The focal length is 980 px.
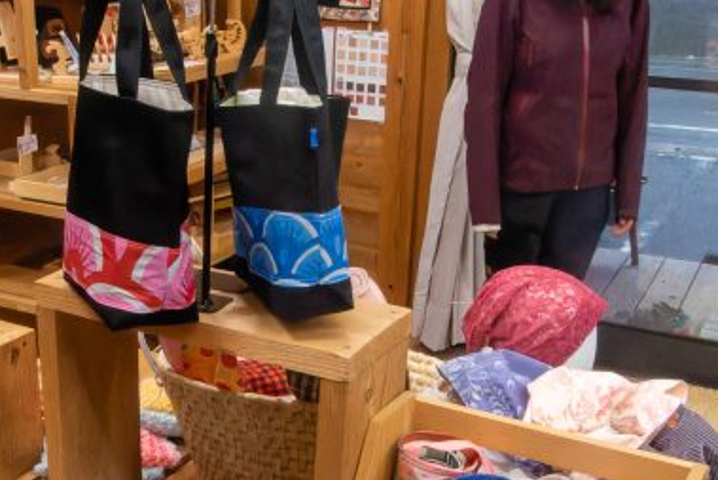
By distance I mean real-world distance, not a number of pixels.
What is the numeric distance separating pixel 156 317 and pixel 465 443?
413 mm

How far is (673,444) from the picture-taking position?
1336 millimetres

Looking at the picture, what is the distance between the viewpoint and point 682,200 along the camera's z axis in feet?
11.2

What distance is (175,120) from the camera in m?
0.97

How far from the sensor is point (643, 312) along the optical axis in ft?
11.5

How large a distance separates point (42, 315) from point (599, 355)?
259cm

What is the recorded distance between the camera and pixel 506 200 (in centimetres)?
261

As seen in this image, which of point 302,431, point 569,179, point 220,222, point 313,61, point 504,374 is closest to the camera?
point 313,61

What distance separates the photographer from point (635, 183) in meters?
2.66

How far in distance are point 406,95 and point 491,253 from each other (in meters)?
0.95

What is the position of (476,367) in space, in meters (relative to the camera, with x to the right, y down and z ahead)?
(0.17, 0.19, 1.46)

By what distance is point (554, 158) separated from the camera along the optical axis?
253cm

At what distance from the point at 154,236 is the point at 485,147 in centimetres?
159

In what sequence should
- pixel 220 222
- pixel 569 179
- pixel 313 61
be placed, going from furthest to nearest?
pixel 220 222 > pixel 569 179 > pixel 313 61

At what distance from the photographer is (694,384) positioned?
3.38 metres

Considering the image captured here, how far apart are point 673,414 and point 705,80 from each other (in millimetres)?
2114

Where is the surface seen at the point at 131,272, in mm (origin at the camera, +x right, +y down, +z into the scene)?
(-241, 34, 1024)

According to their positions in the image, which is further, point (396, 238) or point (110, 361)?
point (396, 238)

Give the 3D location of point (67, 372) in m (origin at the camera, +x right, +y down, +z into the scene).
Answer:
(-0.38, 0.17, 1.24)

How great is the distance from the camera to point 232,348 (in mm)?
1090

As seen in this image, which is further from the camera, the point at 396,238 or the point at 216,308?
the point at 396,238

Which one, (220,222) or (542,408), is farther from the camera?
(220,222)

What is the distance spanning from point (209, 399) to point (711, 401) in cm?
241
